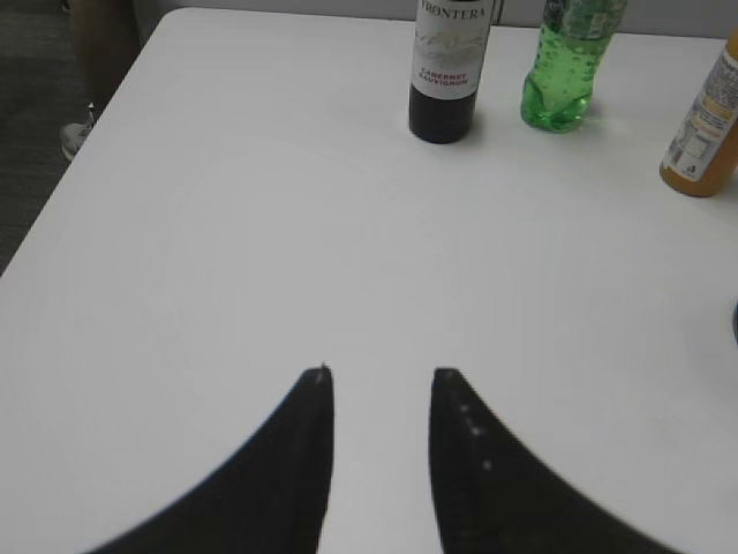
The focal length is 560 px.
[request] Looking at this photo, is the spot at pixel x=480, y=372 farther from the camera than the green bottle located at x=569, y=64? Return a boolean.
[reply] false
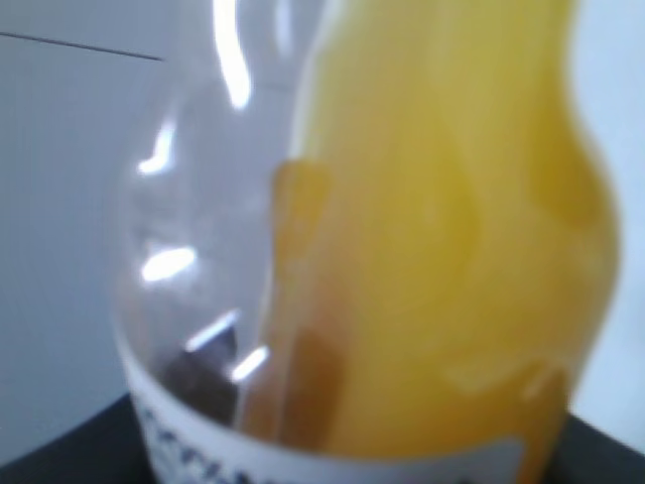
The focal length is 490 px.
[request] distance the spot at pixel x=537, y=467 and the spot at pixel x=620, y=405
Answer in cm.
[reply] It comes to 12.7 cm.
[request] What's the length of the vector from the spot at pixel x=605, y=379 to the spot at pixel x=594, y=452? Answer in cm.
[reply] Best guess: 12.4 cm.
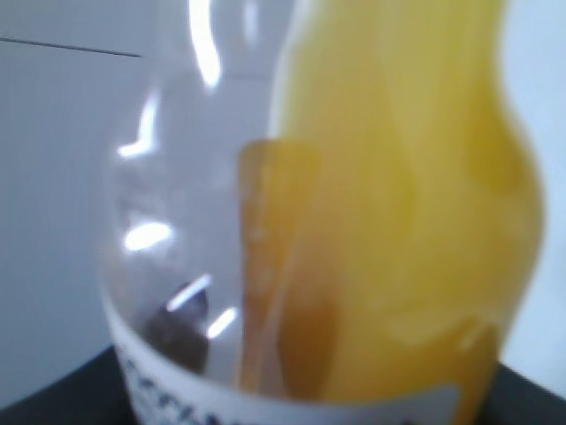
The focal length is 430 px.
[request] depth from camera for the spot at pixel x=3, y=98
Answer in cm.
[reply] It's 33.4 cm away.
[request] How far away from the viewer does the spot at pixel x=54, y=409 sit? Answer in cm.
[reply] It's 6.3 cm away.
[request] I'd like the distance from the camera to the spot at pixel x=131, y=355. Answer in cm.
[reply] I'd say 8.1 cm.
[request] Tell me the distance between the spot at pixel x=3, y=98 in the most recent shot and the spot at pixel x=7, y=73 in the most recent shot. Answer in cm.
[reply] Roughly 1.9 cm.
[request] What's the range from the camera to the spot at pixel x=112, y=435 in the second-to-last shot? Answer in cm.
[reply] Estimated at 7.2 cm.
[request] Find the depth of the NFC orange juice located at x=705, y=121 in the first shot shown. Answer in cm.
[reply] About 43.8 cm from the camera.
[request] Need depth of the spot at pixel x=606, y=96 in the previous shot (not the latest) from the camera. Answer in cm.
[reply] Roughly 18.5 cm.
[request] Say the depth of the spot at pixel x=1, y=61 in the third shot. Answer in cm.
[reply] I'd say 33.5 cm.
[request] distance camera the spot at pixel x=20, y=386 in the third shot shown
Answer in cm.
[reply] Somewhere near 33.5 cm.
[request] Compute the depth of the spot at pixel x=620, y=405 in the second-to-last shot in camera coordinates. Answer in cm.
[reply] Close to 16.7 cm.
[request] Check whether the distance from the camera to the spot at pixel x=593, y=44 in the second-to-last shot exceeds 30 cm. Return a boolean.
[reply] false
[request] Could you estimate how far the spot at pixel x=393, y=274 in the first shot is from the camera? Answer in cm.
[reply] The depth is 43.3 cm.
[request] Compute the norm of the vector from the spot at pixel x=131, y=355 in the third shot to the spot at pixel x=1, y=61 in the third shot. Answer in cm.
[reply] About 34.4 cm.
